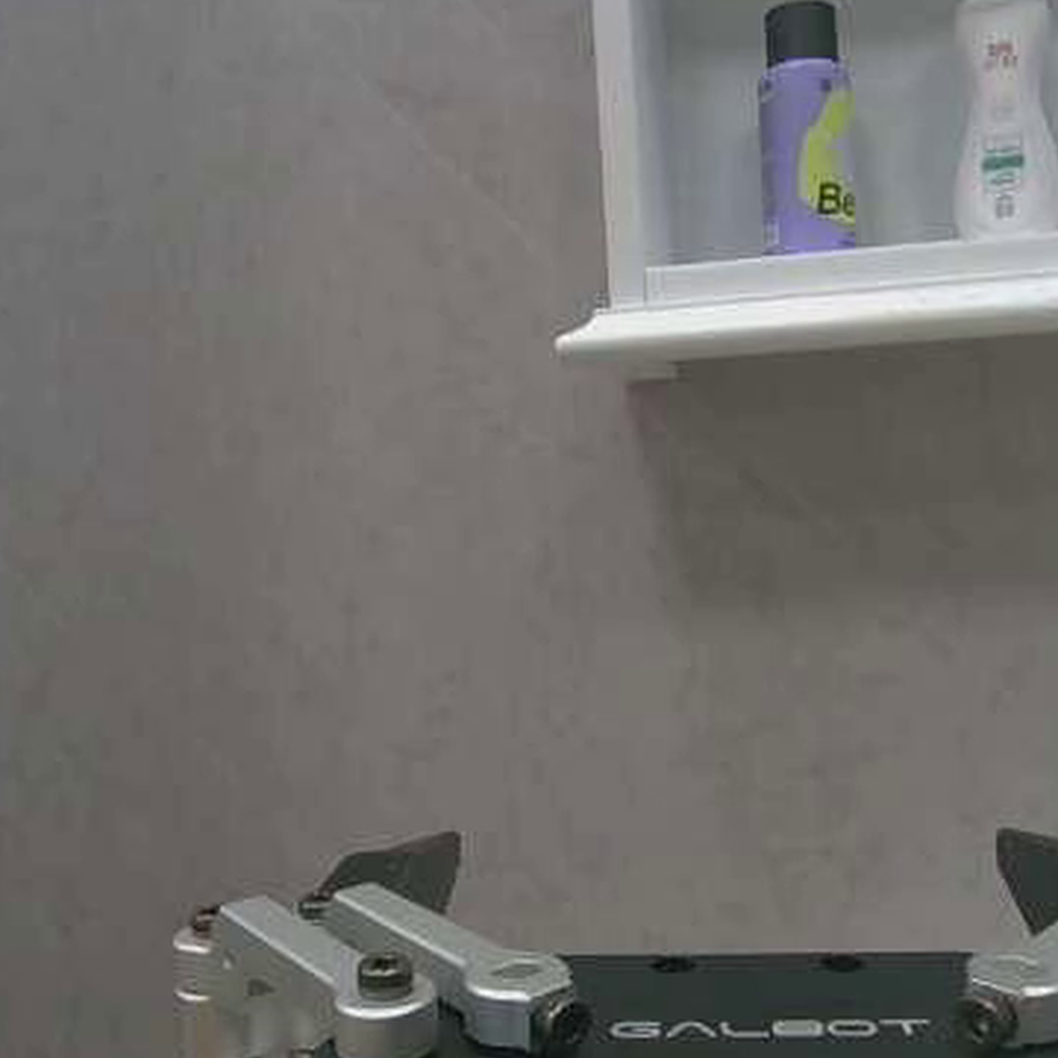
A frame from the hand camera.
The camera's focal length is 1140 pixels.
> Let me know the length of the purple bottle at column 809, row 130. In millimetres, please.
112 mm
> Say the depth of the purple bottle at column 809, row 130. In millimetres, please.
517 mm
> Hey, how wide's the purple bottle at column 809, row 130, in millimetres?
42 mm
> Range to the white bottle at column 1009, row 83, in millimetres?
502 mm
